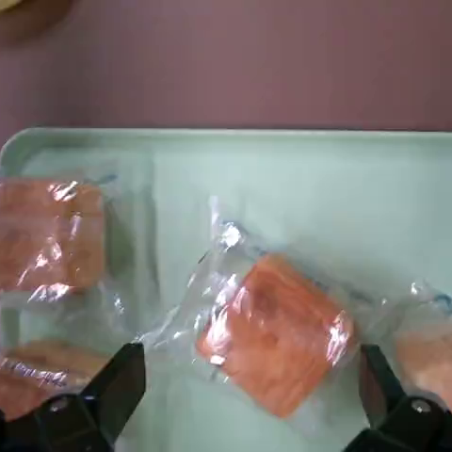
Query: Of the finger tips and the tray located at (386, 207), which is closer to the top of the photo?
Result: The tray located at (386, 207).
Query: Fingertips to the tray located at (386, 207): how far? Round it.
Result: 13 cm.
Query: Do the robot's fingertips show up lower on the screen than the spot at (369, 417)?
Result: No.
